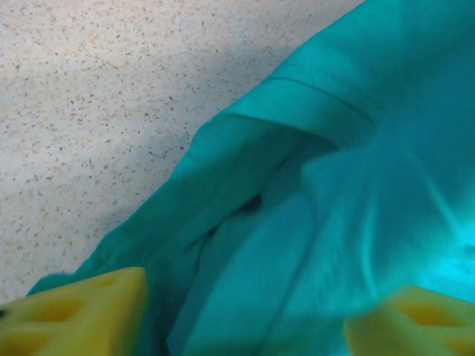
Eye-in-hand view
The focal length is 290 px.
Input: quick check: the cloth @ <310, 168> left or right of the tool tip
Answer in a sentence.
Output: Measured against the claw, the cloth @ <310, 168> lies right.
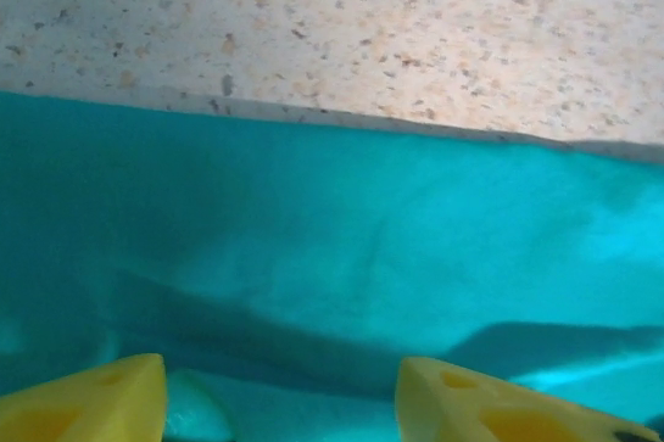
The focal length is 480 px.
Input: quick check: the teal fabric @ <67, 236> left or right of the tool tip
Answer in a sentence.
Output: Measured against the claw, the teal fabric @ <67, 236> lies left.
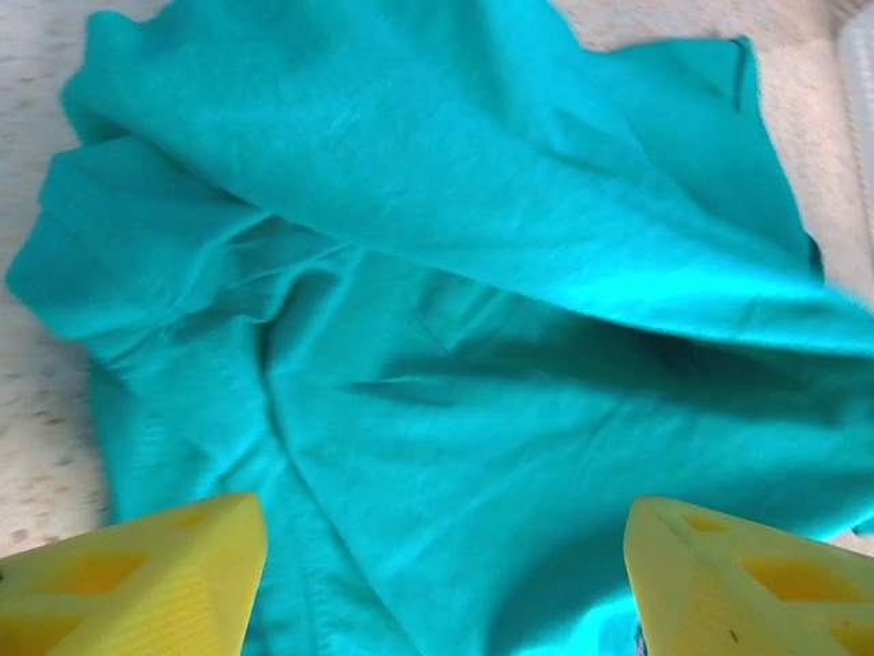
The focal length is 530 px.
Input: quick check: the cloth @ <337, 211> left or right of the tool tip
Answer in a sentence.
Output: Measured against the claw, the cloth @ <337, 211> lies left.
